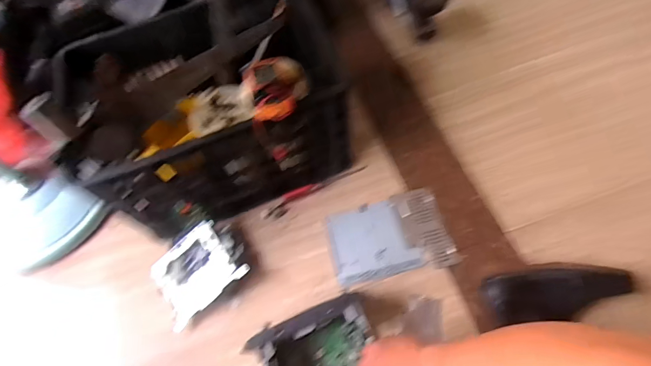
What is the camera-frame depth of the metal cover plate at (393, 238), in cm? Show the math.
Edge pixels: (331, 254), (444, 225)
Actual size across the line of sight ≈ 24.3 cm
Size in pixels = √((444 − 331)² + (254 − 225)²) = 117 px
Focal length ≈ 370 px
Depth = focal length × actual size ÷ size in pixels = 370 × 24.3 ÷ 117 = 76.8 cm
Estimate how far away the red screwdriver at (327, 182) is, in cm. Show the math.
Edge pixels: (283, 199), (366, 166)
Actual size across the line of sight ≈ 20.2 cm
Size in pixels = √((366 − 283)² + (199 − 166)²) = 89 px
Depth = focal length × actual size ÷ size in pixels = 370 × 20.2 ÷ 89 = 84.0 cm
